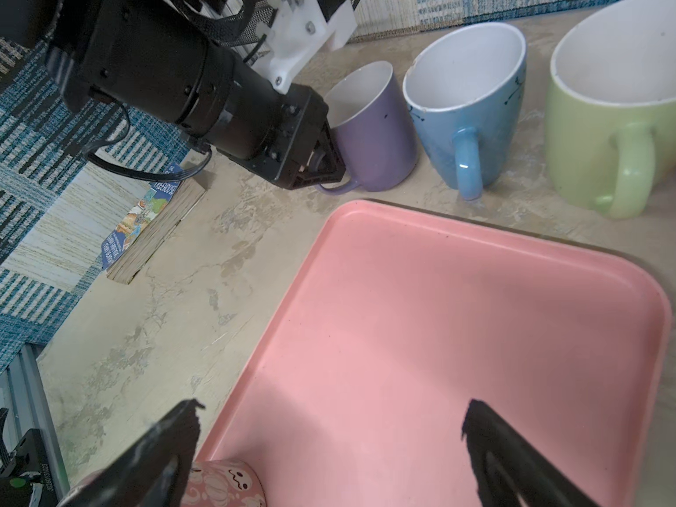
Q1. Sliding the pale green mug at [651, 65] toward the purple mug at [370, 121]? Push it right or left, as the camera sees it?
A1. left

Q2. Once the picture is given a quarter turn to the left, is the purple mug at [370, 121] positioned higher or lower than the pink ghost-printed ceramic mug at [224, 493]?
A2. higher

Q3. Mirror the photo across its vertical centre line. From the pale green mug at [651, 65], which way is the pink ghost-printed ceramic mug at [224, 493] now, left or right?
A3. right

